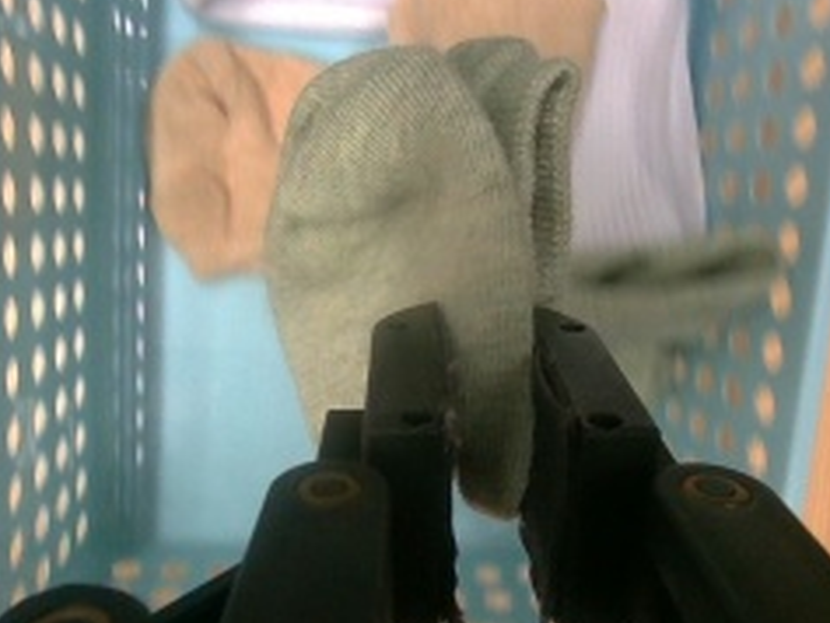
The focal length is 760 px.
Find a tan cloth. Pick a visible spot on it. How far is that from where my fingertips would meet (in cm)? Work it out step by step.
Where the fingertips would meet: at (461, 379), depth ≈ 11.2 cm
Tan cloth: at (229, 85), depth ≈ 23.3 cm
Ahead = object depth - fingertip depth = 23.3 - 11.2 = 12.1 cm
Right of the fingertips ≈ -6.2 cm
Down from the fingertips ≈ -8.3 cm
Total distance = √(ahead² + right² + down²) = √(12.1² + (-6.2)² + (-8.3)²) = 15.9 cm
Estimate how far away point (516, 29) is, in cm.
22.0
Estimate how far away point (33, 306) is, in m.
0.20
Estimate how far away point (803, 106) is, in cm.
20.1
